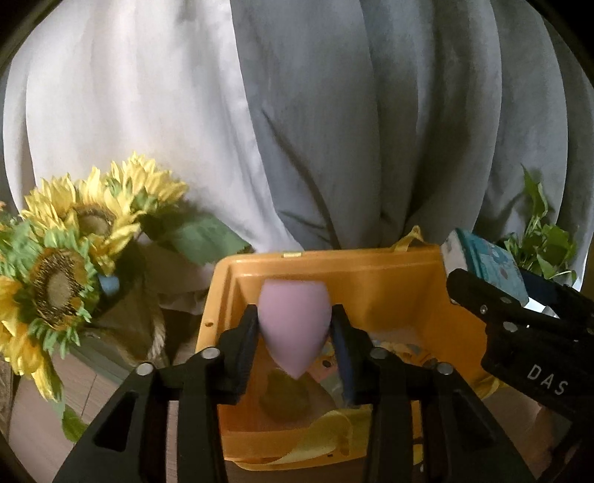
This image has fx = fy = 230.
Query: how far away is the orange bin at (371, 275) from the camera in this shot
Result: 252 millimetres
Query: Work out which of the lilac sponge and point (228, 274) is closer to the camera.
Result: the lilac sponge
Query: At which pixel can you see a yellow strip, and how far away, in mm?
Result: (327, 435), 83 millimetres
